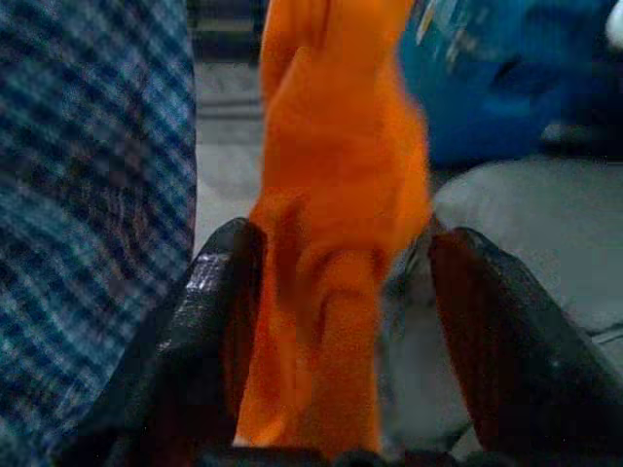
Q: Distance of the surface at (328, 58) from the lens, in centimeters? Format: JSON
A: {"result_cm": 9.3}
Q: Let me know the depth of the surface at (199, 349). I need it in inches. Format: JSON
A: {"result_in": 2.3}
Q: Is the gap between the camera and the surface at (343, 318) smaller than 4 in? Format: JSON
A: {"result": true}
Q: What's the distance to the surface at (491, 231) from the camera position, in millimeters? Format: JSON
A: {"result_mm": 355}
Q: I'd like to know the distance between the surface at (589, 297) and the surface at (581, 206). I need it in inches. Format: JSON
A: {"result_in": 3.6}
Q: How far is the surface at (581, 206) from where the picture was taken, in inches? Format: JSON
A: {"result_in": 13.1}
